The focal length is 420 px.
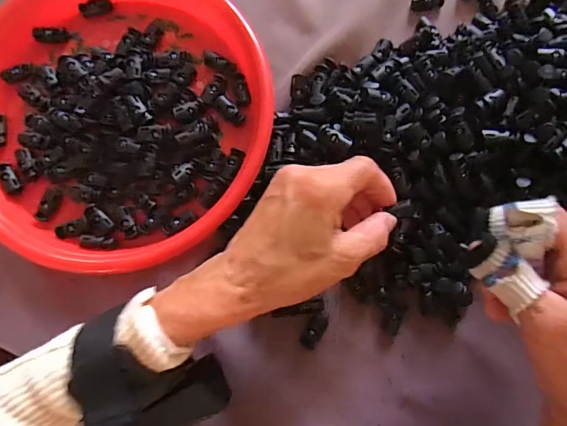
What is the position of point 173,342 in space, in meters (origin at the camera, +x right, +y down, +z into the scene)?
(-0.057, 0.068, 0.227)

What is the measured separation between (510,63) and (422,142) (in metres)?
0.092

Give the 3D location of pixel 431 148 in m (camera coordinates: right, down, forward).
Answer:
(0.113, -0.049, 0.308)

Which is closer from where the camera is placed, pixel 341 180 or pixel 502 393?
pixel 341 180

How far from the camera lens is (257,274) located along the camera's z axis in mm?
226

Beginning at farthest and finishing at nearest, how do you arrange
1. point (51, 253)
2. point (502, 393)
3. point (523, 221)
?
point (51, 253)
point (502, 393)
point (523, 221)

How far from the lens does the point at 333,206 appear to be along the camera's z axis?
0.748 ft

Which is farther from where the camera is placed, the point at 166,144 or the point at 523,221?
the point at 166,144

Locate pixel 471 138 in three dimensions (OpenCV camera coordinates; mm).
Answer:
(140, -55, 299)

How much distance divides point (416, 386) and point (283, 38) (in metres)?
0.310

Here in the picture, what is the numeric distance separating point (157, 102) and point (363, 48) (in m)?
0.178

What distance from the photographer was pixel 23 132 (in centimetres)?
36.8

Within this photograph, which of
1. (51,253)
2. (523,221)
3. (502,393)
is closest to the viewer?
(523,221)

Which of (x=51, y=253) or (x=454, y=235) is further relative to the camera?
(x=51, y=253)

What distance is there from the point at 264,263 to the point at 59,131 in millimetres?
242

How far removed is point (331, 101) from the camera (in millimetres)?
335

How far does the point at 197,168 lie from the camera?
0.350 m

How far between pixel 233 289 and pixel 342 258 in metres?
0.062

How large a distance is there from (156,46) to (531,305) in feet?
1.140

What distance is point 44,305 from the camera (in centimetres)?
35.5

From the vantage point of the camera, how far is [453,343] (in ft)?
1.043

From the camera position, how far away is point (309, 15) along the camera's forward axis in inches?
14.52

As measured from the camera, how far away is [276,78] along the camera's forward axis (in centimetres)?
36.0
